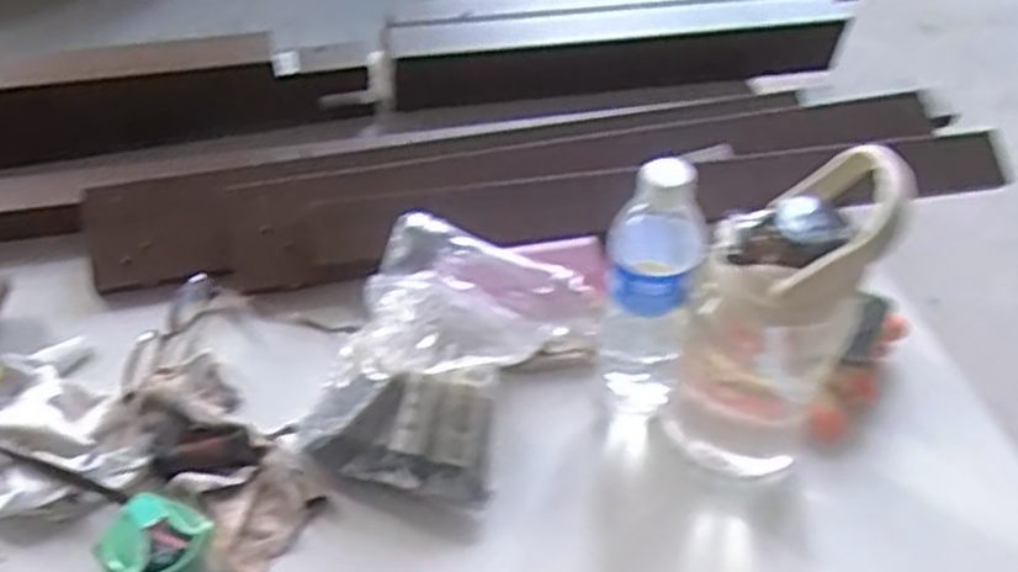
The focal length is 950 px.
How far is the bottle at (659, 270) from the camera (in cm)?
69.3
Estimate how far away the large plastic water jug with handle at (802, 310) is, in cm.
65.4
